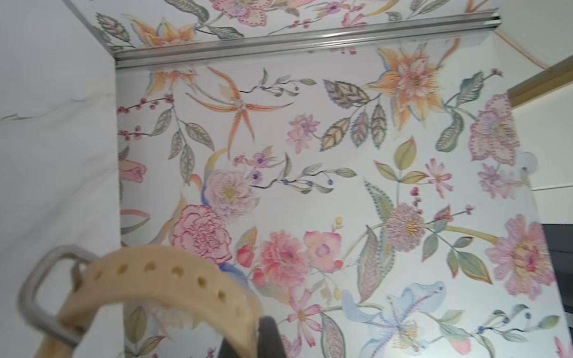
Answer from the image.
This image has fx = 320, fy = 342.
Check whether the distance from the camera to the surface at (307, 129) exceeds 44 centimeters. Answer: yes
